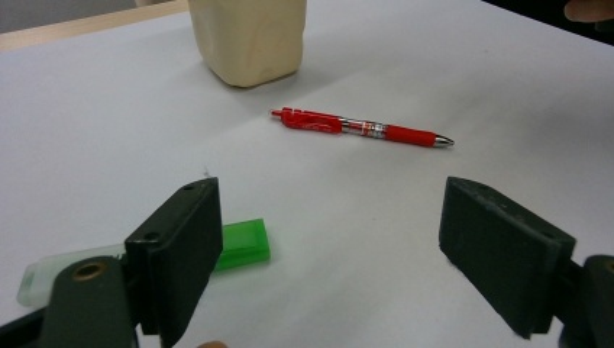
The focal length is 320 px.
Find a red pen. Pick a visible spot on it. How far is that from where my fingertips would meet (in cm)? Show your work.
Where the fingertips would meet: pixel (333, 195), depth ≈ 11.4 cm
Red pen: pixel (297, 119), depth ≈ 25.4 cm
Forward = object depth − fingertip depth = 25.4 − 11.4 = 14.0 cm
Right of the fingertips ≈ -1.7 cm
Down from the fingertips ≈ -5.1 cm
Total distance = √(forward² + right² + down²) = √(14.0² + (-1.7)² + (-5.1)²) = 15.0 cm
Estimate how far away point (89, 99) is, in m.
0.266
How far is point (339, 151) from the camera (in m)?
0.244
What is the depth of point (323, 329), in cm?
15.7
